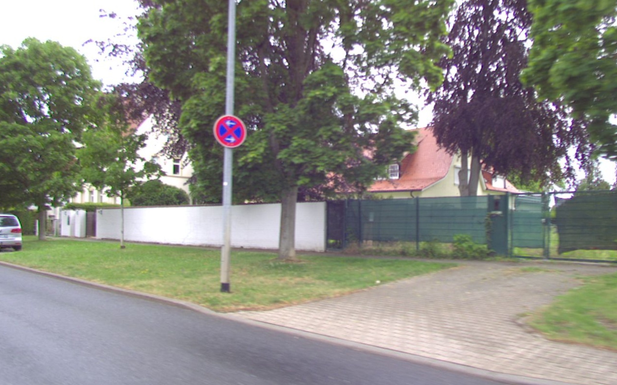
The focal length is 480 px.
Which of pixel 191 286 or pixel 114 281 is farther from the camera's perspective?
pixel 114 281

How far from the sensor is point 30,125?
31351 millimetres

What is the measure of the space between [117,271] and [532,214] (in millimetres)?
11333

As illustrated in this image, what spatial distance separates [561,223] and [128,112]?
1704 centimetres

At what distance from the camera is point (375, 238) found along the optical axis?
1668 centimetres

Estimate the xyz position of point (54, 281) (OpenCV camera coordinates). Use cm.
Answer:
(-624, 216, 1270)

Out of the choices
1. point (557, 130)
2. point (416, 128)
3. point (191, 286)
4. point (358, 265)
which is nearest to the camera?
point (191, 286)

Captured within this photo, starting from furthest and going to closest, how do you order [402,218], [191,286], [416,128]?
[402,218]
[416,128]
[191,286]

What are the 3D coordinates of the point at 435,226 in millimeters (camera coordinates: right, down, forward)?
(4038, 1056, 14964)

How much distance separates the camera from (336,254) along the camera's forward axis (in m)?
18.1

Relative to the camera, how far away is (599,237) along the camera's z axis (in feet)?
37.6

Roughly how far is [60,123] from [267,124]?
921 inches

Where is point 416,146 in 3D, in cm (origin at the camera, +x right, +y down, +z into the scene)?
(252, -105, 1101)

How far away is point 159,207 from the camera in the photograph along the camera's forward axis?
34.1 m

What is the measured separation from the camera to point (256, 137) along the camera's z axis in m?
11.1

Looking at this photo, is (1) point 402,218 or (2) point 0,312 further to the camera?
(1) point 402,218

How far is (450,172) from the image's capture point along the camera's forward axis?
34457 millimetres

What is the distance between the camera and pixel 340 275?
37.5 feet

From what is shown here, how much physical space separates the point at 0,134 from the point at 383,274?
76.7ft

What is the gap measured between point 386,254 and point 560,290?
331 inches

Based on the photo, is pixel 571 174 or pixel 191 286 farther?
pixel 571 174

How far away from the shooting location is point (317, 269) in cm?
1251

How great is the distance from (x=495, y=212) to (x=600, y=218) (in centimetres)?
280
